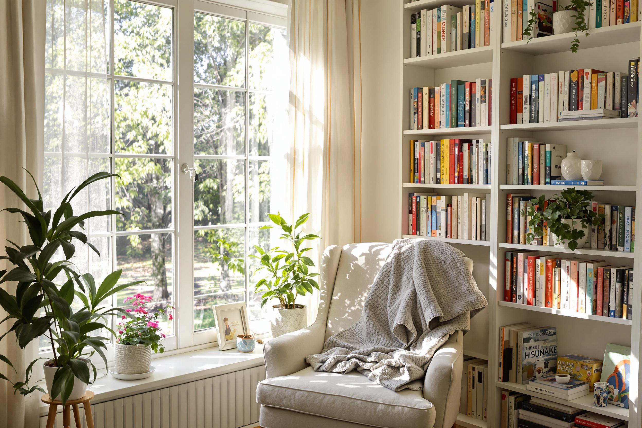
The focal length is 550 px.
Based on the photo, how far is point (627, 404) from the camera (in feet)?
7.65

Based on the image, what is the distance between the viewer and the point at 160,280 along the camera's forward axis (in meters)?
2.92

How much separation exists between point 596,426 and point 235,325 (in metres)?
1.82

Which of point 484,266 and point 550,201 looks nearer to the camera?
point 550,201

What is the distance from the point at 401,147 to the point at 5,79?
6.29ft

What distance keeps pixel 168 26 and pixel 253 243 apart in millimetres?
1284

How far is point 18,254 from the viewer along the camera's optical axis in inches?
74.0

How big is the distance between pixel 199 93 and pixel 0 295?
5.08ft

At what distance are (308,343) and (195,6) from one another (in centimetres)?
186

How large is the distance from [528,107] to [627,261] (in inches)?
33.0

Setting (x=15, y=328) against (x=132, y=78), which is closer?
(x=15, y=328)

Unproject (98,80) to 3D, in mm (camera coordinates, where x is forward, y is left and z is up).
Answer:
(2455, 983, 589)

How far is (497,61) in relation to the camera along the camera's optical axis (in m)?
2.66

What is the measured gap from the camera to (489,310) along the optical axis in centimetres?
271

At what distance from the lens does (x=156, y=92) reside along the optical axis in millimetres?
2867

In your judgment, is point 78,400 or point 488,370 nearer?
point 78,400

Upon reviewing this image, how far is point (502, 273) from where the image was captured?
8.92 ft

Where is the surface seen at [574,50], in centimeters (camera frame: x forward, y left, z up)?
(239, -109, 71)

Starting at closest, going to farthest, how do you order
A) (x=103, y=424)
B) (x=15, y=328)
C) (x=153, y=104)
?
1. (x=15, y=328)
2. (x=103, y=424)
3. (x=153, y=104)

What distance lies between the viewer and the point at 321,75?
128 inches

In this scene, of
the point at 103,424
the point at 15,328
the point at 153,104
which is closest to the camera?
the point at 15,328

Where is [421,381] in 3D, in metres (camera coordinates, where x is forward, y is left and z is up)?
(2.27, -0.41, -0.68)

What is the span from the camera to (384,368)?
91.0 inches
